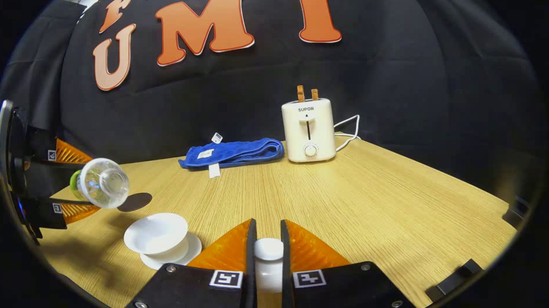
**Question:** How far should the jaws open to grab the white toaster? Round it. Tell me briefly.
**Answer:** It's about 0.12 m across.

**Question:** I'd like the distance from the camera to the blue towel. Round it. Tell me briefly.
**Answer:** Close to 0.55 m.

